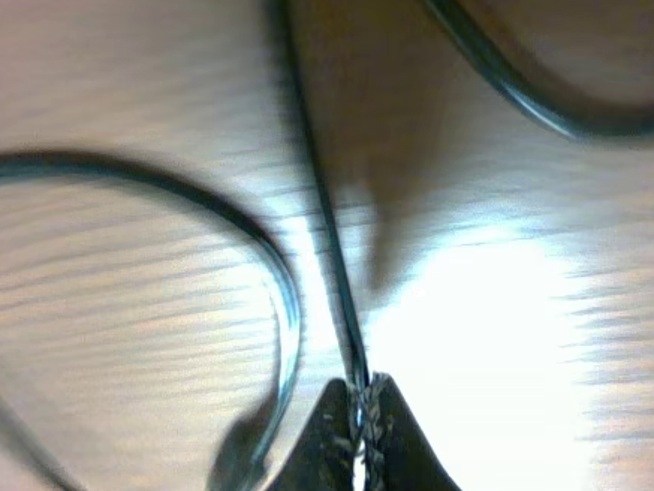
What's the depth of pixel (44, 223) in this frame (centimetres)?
The camera is 11.6 cm from pixel (44, 223).
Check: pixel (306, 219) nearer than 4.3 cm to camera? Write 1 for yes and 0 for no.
0
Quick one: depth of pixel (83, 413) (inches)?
Roughly 6.0 in.
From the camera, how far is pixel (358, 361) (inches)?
Approximately 4.7 in.
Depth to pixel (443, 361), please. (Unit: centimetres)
It's about 11.6 cm away.
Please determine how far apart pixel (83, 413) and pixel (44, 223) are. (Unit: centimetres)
Approximately 6.9 cm.
